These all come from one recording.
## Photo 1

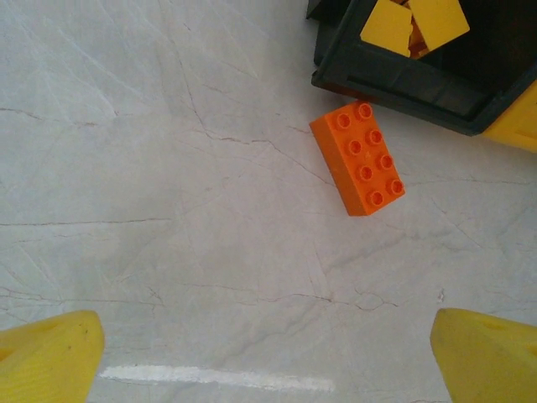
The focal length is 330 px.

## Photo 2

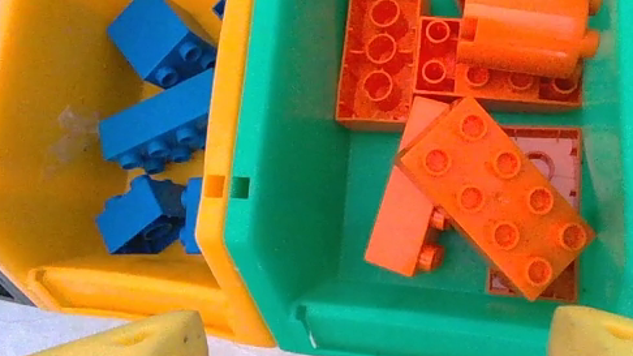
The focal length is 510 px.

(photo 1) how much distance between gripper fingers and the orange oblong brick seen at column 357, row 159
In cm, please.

12.6 centimeters.

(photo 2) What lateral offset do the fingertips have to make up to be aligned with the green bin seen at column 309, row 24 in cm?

Left: 2.4 centimeters.

